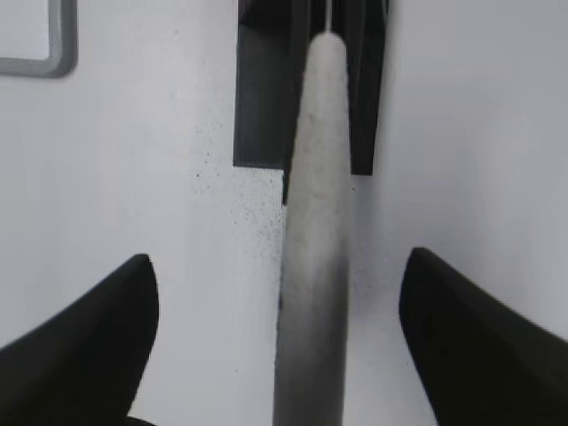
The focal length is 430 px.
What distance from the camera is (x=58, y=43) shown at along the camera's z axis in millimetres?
231

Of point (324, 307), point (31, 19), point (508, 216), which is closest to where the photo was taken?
point (324, 307)

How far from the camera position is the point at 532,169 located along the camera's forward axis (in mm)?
250

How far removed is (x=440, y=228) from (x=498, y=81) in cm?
8.7

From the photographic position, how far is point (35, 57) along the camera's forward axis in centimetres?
23.4

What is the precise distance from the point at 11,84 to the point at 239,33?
0.423 ft

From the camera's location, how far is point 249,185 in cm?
25.2

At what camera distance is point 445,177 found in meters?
0.251

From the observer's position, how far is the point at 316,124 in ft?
0.361

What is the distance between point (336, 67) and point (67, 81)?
187mm

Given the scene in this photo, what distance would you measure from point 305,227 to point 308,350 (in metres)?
0.031

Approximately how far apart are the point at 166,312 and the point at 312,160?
0.192m

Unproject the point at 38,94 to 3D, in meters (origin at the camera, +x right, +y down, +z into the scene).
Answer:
(-0.137, -0.056, 0.243)

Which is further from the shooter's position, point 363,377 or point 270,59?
point 363,377

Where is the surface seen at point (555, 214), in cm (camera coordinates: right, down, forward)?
(15.6, 1.0, 25.4)

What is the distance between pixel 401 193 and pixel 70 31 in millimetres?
202

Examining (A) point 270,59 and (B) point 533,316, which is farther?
(B) point 533,316

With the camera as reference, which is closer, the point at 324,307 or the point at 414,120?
the point at 324,307

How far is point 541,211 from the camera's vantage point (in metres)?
0.254

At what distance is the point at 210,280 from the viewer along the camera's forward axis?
0.859 ft

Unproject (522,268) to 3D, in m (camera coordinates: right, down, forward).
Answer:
(0.140, 0.043, 0.260)

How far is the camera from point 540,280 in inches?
10.30

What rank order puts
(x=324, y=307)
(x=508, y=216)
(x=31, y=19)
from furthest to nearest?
(x=508, y=216) → (x=31, y=19) → (x=324, y=307)
